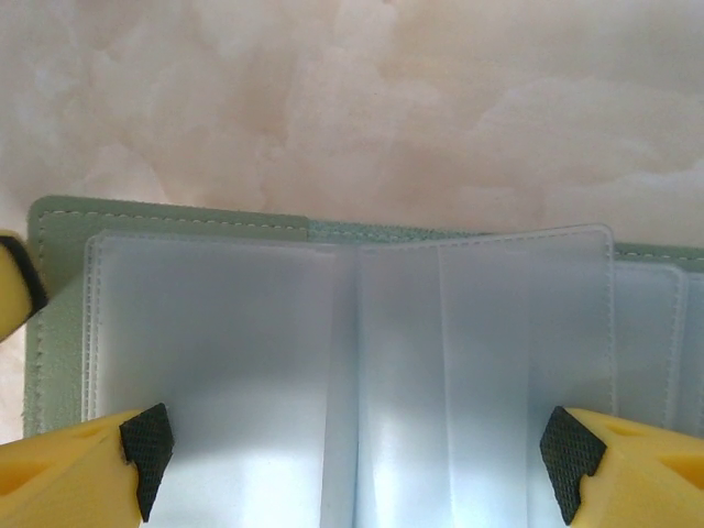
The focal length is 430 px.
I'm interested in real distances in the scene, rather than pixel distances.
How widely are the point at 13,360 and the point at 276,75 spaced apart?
15.1 cm

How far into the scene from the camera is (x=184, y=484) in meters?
0.10

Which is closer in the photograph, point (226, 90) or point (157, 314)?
point (157, 314)

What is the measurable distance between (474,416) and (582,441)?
22 millimetres

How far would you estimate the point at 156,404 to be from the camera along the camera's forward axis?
3.85 inches

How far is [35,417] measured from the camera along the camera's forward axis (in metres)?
0.10

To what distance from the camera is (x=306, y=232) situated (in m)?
0.11

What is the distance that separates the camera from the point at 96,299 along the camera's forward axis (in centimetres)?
9.4

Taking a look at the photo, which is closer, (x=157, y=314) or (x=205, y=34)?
(x=157, y=314)

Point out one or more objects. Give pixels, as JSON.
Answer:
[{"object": "clear sleeves", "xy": [220, 341]}]

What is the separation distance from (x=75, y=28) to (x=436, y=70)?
0.12 metres

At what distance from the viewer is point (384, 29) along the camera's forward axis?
0.11 metres

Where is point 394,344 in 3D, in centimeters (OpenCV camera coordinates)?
(1.0, 1.7, 9.8)

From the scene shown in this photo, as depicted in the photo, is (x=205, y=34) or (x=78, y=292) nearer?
(x=78, y=292)

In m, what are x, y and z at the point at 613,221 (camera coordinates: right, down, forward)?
(0.056, -0.010, 0.092)

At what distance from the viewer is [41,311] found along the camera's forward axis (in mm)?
95

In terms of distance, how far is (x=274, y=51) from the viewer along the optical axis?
4.62 inches
